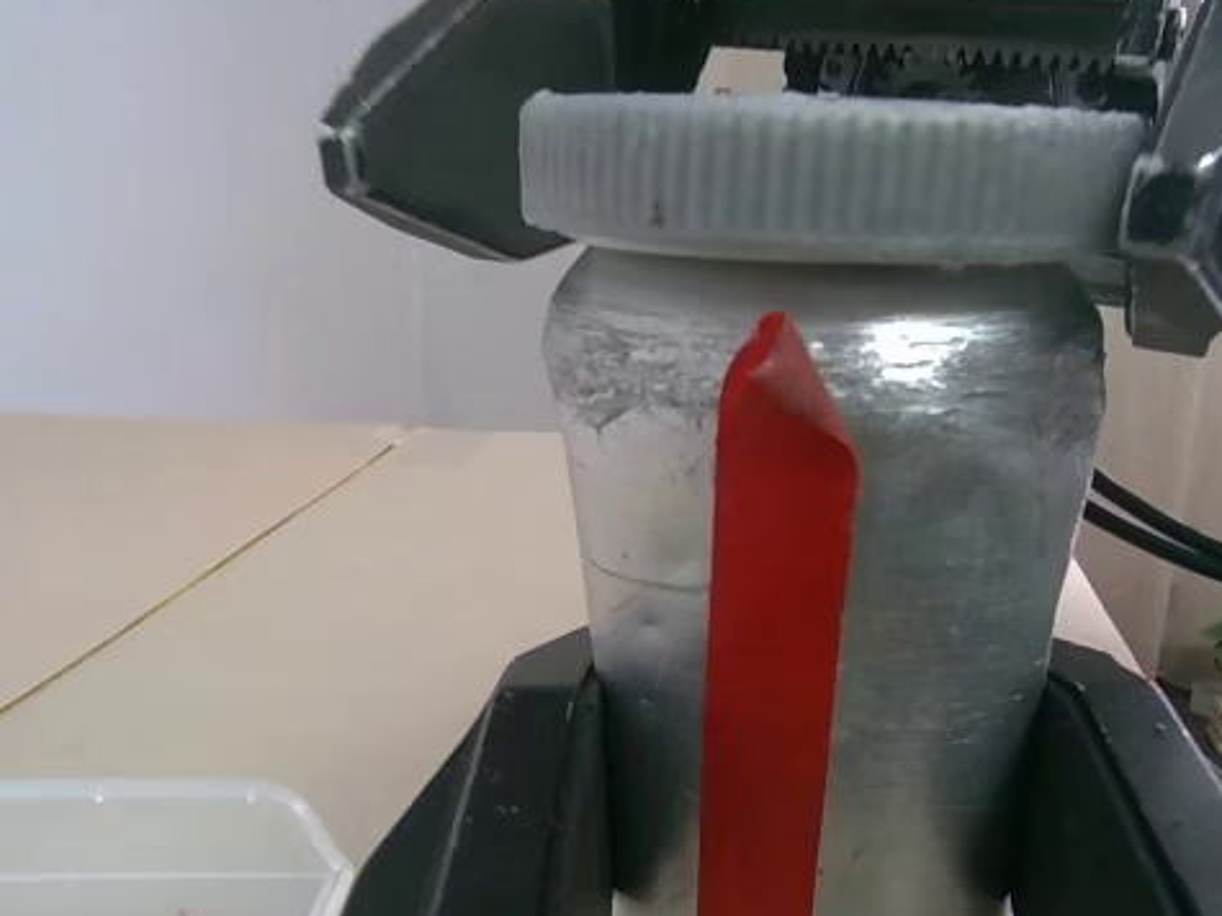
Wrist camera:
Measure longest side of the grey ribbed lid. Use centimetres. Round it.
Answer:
Probably 4 cm.
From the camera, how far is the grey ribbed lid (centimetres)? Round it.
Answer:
The camera is 6 cm from the grey ribbed lid.
